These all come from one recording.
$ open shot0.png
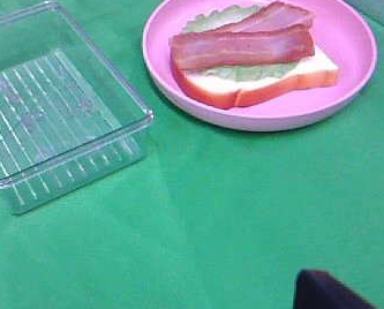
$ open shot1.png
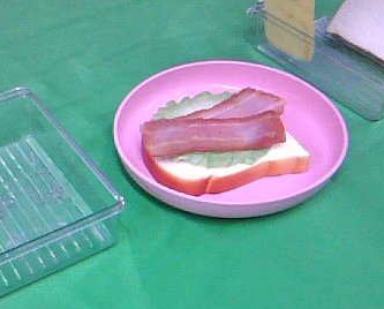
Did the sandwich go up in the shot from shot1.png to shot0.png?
Yes.
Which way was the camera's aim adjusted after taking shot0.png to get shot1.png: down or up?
Up.
